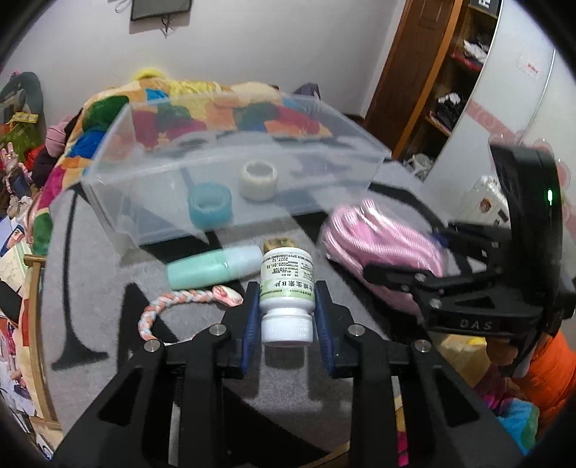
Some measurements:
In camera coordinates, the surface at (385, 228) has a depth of 16.4 cm.
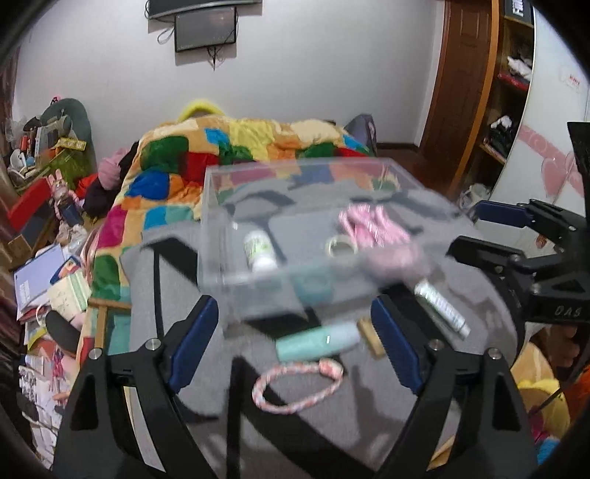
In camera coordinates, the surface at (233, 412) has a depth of 13.3 cm.
